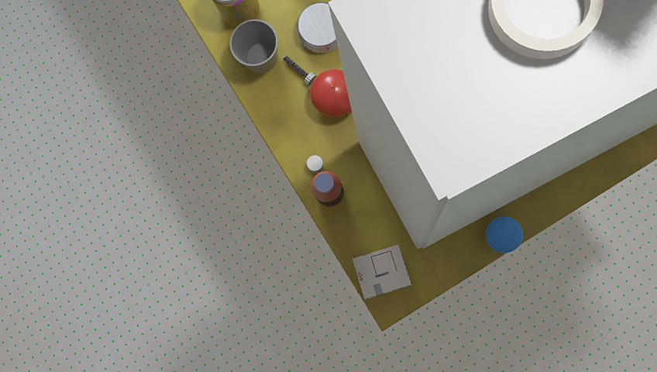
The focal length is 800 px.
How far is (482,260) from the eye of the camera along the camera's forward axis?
133.9 cm

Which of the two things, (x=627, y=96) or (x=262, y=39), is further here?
(x=262, y=39)

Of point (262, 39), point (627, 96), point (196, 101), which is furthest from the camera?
point (196, 101)

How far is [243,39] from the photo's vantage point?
54.47 inches

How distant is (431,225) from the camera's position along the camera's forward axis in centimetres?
96.8

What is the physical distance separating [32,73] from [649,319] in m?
1.927

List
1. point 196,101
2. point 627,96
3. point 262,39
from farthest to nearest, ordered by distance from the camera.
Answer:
point 196,101 > point 262,39 > point 627,96

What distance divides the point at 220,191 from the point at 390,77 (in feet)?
5.362

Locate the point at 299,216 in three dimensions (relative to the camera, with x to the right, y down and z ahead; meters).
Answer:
(-0.084, 0.088, 2.289)

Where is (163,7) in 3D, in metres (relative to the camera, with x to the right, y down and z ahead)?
(-0.500, -0.542, 2.416)

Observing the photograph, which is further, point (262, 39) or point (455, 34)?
point (262, 39)

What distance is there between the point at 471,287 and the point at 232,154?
78.6 centimetres

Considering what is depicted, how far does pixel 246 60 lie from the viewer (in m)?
1.415

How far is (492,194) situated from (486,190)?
10.8 cm

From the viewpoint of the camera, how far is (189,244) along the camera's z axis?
90.66 inches

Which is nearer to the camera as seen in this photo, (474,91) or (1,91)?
(474,91)

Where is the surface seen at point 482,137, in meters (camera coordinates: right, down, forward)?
(0.138, -0.044, 0.716)

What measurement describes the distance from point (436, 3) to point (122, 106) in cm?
179.4

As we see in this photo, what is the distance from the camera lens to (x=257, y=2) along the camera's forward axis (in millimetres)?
1411

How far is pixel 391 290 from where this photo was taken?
1.315 meters

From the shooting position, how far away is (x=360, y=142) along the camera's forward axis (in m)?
1.345

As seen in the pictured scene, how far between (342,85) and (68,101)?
1.343 meters

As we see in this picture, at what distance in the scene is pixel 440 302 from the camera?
87.44 inches
